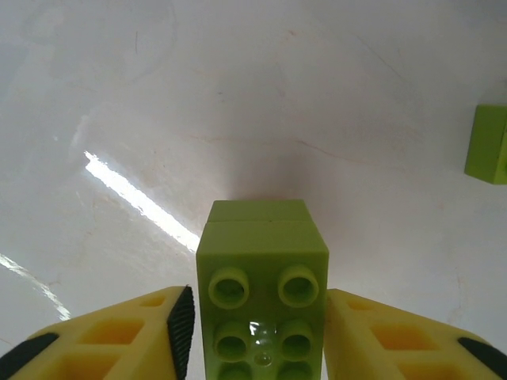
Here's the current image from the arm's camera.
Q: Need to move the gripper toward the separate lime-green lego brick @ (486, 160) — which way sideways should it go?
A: Right
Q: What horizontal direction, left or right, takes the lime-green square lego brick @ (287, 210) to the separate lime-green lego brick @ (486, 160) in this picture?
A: Right
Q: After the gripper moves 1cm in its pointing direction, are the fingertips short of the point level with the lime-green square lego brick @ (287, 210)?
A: Yep
